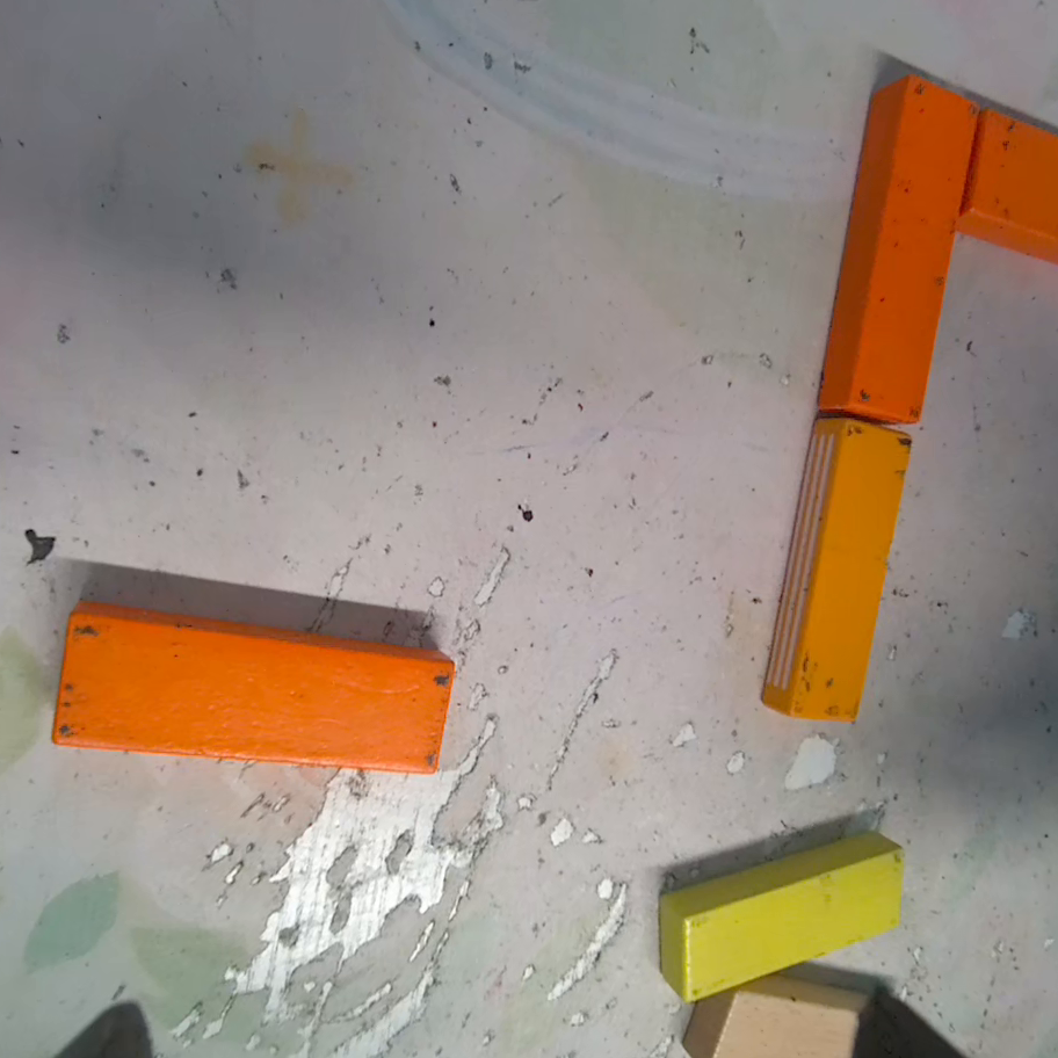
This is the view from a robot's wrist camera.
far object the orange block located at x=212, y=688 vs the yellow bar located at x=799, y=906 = yellow bar
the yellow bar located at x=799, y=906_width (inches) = 1.3
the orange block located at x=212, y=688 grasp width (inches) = 1.2
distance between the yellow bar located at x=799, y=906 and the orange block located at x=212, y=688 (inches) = 7.7
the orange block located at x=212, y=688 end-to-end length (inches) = 3.5
